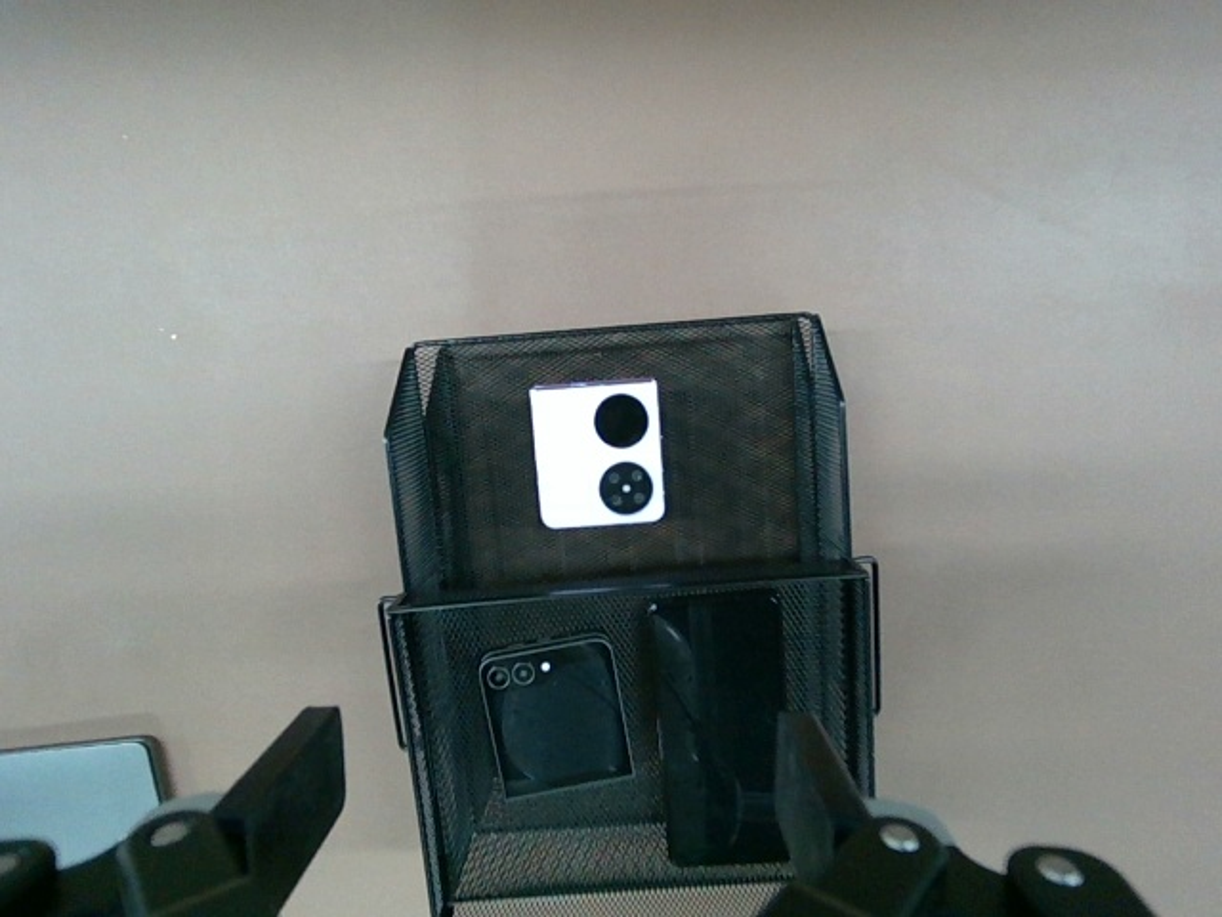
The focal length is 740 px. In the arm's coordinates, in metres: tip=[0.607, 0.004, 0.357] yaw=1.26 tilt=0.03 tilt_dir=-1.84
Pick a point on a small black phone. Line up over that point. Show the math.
Small black phone: at (556, 717)
Going straight down, the gripper lands at: (607, 497)
Gap right in the image ≈ -0.027 m
Gap up in the image ≈ -0.105 m
Image right, in the arm's axes = (cos(yaw), sin(yaw)) = (cos(1.26), sin(1.26)) = (0.306, 0.952)
Image up, in the arm's axes = (-sin(yaw), cos(yaw)) = (-0.952, 0.306)
Move = gap right * image right + gap up * image up = -0.027 * (0.306, 0.952) + (-0.105) * (-0.952, 0.306) = (0.092, -0.058) m
New position = tip + move = (0.607, 0.004) + (0.092, -0.058) = (0.699, -0.054) m
Distance to move = sqrt(0.092^2 + (-0.058)^2) = 0.109 m
Lined up before moving (within 0.02 m)? 0.109 >= 0.02, so no
